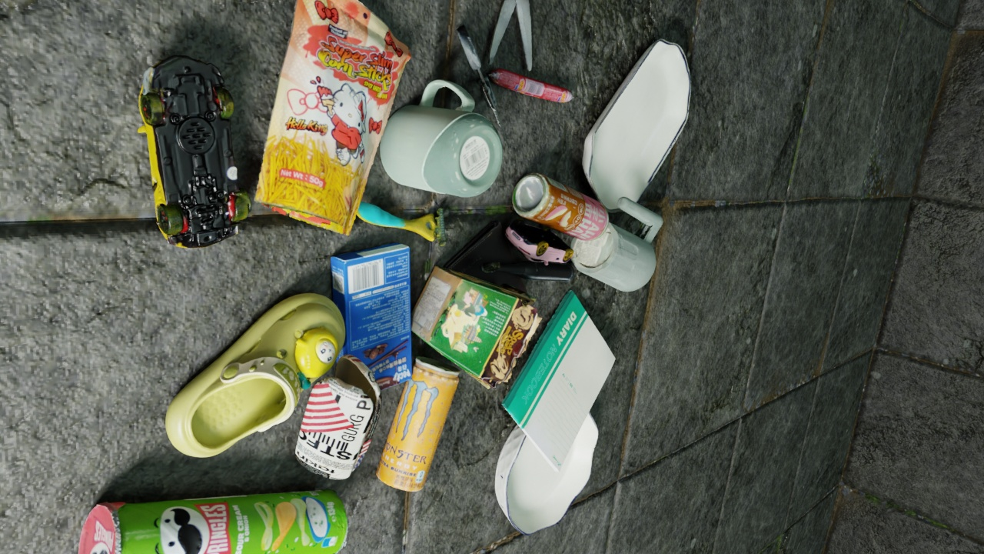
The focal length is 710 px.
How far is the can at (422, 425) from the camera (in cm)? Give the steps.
Edge pixels: (436, 362), (393, 488)
True size: about 15.4 cm
Size in the image = sqrt((436 - 393)^2 + (488 - 362)^2) = 133 px
Distance from the camera = focal length * true size / size in the image = 710 * 15.4 / 133 = 82.2 cm
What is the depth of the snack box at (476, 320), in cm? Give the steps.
Edge pixels: (420, 295), (525, 350)
True size: about 13.4 cm
Size in the image = sqrt((525 - 420)^2 + (350 - 295)^2) = 119 px
Distance from the camera = focal length * true size / size in the image = 710 * 13.4 / 119 = 79.9 cm
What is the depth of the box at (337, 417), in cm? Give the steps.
Edge pixels: (358, 358), (322, 476)
True size: about 12.1 cm
Size in the image = sqrt((358 - 322)^2 + (476 - 358)^2) = 123 px
Distance from the camera = focal length * true size / size in the image = 710 * 12.1 / 123 = 69.8 cm
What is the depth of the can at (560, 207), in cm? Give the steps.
Edge pixels: (514, 186), (608, 224)
True size: about 13.0 cm
Size in the image = sqrt((608 - 514)^2 + (224 - 186)^2) = 101 px
Distance from the camera = focal length * true size / size in the image = 710 * 13.0 / 101 = 91.4 cm
